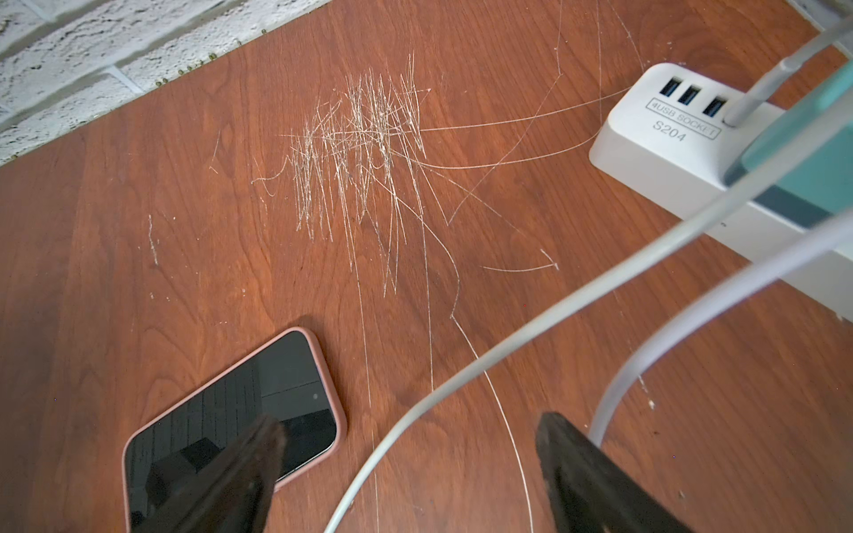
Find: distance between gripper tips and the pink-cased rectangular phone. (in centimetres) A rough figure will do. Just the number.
10
